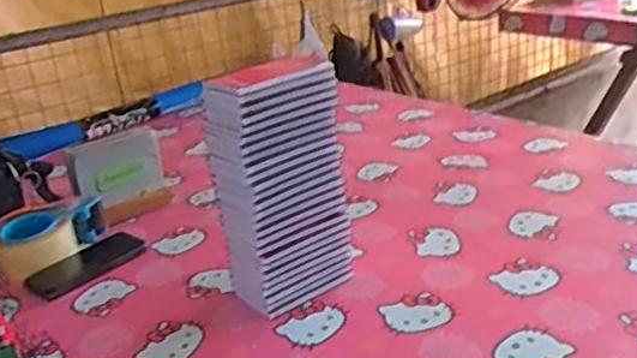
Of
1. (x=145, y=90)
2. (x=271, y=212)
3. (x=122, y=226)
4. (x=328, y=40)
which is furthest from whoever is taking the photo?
(x=328, y=40)

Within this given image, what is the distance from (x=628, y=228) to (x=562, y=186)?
0.503 ft

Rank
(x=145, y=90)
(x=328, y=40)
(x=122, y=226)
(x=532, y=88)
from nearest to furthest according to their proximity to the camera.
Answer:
(x=122, y=226)
(x=145, y=90)
(x=328, y=40)
(x=532, y=88)

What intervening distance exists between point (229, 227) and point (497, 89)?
2048 mm

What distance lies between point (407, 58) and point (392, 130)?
0.891 m

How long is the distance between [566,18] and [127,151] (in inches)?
65.05

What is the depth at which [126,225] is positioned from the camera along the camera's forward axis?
1.096 m

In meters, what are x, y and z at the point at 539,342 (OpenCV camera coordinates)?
(0.237, 0.176, 0.740)

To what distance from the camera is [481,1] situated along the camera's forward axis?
2146 millimetres

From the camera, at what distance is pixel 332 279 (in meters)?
0.873

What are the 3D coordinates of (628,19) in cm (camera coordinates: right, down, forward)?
(101.8, -52.3, 224.0)

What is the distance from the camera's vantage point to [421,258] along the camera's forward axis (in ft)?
3.037

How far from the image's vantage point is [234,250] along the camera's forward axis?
0.825 meters

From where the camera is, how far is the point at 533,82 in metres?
2.707

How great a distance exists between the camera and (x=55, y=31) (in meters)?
1.557

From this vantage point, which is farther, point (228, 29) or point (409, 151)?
point (228, 29)

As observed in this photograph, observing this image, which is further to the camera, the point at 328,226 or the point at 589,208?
the point at 589,208

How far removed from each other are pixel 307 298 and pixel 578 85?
2.165 metres

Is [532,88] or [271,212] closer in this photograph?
[271,212]

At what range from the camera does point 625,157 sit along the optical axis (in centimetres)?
116.2

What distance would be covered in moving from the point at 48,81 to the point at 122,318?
0.921 m

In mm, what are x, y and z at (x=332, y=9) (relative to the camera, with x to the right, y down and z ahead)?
(43, -507, 2037)

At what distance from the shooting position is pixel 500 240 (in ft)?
3.117
